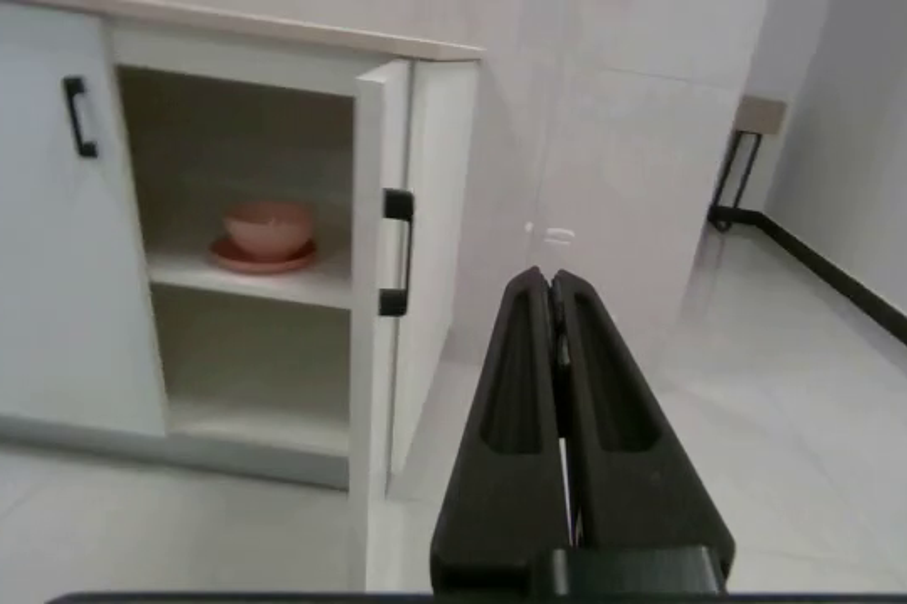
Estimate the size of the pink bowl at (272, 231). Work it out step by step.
True size ≈ 12.7 cm
Opposite edges: (229, 231), (311, 231)
Size in pixels = 311 − 229 = 82 px
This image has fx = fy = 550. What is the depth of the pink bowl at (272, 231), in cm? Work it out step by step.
Depth = focal length × true size ÷ size in pixels = 550 × 12.7 ÷ 82 = 85.2 cm
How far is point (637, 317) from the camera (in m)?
1.463
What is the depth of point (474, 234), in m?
1.397
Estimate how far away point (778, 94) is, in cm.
271.9
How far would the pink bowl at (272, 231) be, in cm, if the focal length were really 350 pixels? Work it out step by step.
Depth = focal length × true size ÷ size in pixels = 350 × 12.7 ÷ 82 = 54.2 cm
